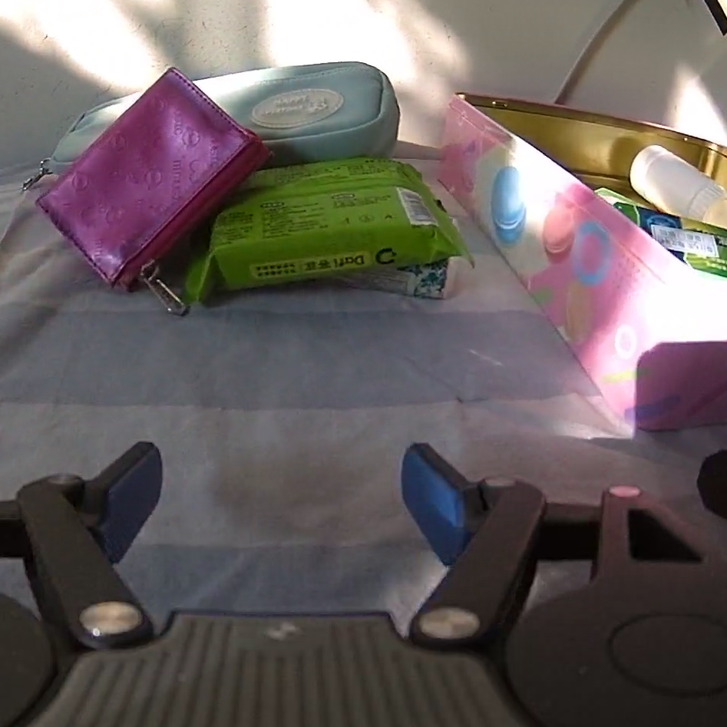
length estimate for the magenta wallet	0.097 m.
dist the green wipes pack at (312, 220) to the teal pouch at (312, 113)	0.094 m.
